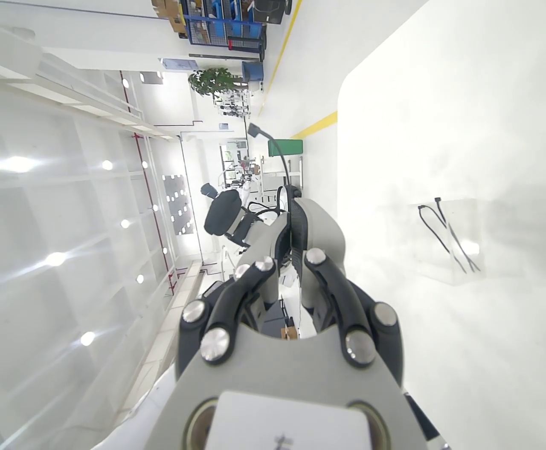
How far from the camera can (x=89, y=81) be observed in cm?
446.1

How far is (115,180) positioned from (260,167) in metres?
4.776

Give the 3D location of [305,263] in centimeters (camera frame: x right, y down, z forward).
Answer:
(0.7, 2.5, 8.8)

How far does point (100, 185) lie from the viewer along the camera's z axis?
460.4 cm

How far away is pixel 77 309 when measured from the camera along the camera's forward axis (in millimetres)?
3704

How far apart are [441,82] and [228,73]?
581.6 cm

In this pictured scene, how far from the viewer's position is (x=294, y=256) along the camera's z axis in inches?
4.67

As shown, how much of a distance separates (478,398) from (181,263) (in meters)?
8.065

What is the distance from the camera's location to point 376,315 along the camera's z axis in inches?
2.71

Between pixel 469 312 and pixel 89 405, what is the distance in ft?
20.860

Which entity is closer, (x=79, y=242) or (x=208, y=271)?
(x=79, y=242)

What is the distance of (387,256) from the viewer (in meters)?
0.344

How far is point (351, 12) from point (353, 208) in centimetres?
181.4

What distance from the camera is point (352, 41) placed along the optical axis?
1.453 m

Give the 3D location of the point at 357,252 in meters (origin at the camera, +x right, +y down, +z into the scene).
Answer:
(0.156, 0.096, 0.435)

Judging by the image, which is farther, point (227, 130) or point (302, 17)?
point (227, 130)

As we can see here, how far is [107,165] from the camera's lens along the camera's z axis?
487.6 centimetres

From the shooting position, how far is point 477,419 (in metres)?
0.221

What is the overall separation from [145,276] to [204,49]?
240.75 inches

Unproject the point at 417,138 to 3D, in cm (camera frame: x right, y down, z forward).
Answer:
(18.0, -10.2, 26.7)

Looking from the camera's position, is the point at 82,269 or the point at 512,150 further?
the point at 82,269

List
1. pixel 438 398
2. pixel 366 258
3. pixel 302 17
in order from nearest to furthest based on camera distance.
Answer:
pixel 438 398, pixel 366 258, pixel 302 17

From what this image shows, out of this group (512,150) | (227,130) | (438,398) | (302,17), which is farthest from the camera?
(227,130)
